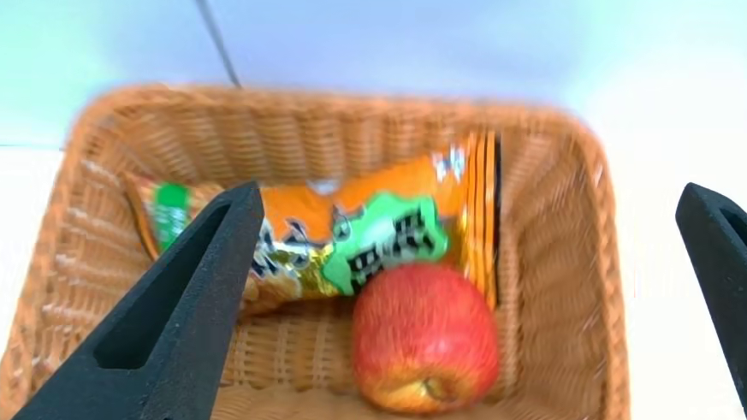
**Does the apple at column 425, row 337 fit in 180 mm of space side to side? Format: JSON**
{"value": true}

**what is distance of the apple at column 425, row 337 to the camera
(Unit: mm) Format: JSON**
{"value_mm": 275}

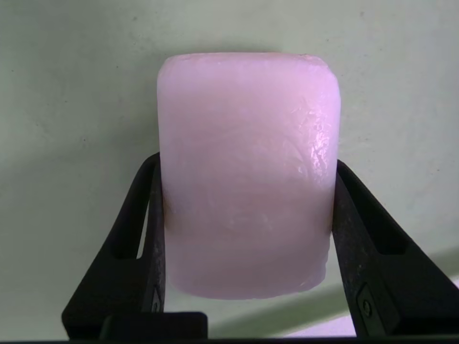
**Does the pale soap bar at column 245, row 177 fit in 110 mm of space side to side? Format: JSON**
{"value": true}

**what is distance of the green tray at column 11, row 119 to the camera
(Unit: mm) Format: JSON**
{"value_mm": 127}

